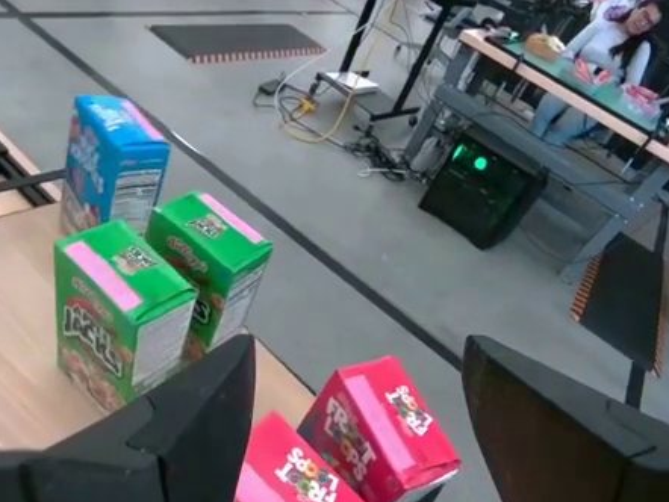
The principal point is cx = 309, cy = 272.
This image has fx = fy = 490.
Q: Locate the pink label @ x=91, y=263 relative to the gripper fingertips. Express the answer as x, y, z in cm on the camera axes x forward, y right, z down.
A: 15.4, -13.1, -2.4
